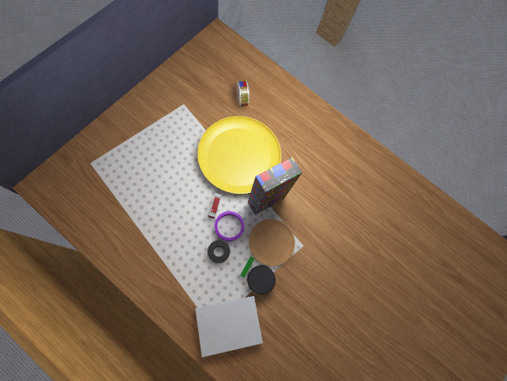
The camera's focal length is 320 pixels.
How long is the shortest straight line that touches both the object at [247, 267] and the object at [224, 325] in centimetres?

5.7

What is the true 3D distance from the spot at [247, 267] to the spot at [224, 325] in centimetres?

17.6

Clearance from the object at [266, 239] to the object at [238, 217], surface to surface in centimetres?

2.3

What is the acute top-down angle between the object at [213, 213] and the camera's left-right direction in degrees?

77

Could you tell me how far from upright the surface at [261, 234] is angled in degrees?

89

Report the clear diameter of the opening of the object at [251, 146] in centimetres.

27.4

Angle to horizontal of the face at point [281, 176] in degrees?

0

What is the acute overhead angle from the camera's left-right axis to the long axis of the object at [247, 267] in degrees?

61

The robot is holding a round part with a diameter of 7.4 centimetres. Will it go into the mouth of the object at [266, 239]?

yes

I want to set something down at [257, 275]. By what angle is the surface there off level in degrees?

0

